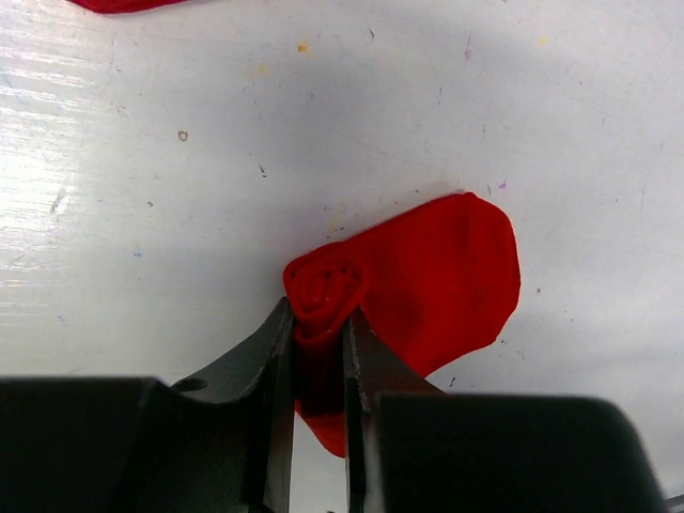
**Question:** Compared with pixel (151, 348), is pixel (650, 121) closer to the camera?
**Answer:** no

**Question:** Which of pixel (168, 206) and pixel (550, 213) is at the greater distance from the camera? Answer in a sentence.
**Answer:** Pixel (550, 213) lies farther out.

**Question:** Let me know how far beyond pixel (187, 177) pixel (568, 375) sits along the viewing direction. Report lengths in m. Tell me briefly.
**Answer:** About 0.125 m.

